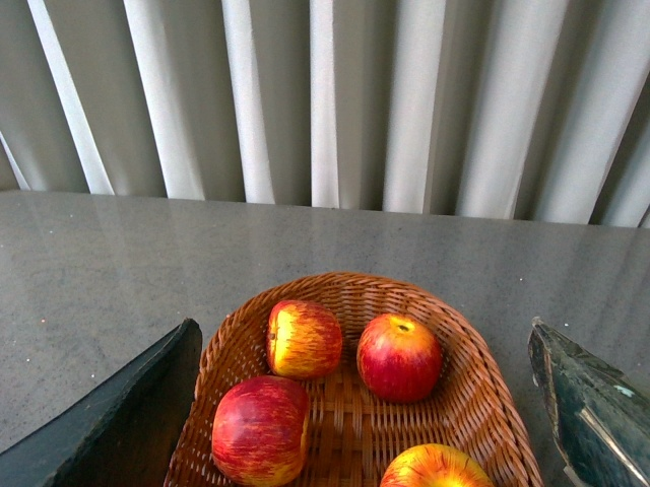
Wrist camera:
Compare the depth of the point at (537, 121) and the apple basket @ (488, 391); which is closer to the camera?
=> apple basket @ (488, 391)
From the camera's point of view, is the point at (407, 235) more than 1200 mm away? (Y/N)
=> N
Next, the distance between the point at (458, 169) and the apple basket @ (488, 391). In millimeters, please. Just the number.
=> 474
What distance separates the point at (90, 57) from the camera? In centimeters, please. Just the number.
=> 61.2
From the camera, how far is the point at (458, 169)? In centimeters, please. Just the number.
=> 69.1
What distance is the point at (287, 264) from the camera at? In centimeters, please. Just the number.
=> 56.3
